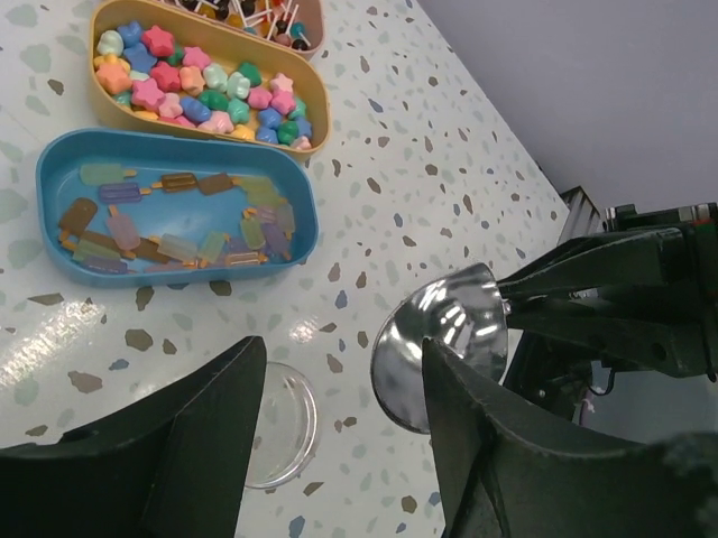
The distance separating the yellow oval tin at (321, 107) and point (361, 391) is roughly 26.7 centimetres.
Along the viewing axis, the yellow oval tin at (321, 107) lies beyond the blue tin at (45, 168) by 13.8 centimetres.
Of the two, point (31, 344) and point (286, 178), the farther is point (286, 178).
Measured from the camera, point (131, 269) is 30.6 centimetres away.
